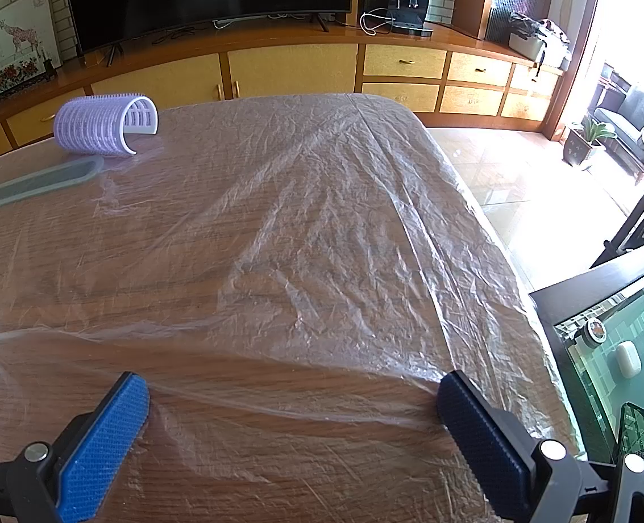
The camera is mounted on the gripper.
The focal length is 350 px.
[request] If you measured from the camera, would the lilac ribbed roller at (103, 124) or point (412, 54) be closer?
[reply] the lilac ribbed roller at (103, 124)
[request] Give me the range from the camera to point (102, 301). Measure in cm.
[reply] 12.6 centimetres
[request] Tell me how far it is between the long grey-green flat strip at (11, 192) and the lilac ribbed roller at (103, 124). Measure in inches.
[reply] 3.6 inches
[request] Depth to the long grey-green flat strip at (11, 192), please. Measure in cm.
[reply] 17.2 centimetres
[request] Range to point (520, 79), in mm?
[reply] 1600 millimetres
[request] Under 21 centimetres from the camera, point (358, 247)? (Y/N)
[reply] Y
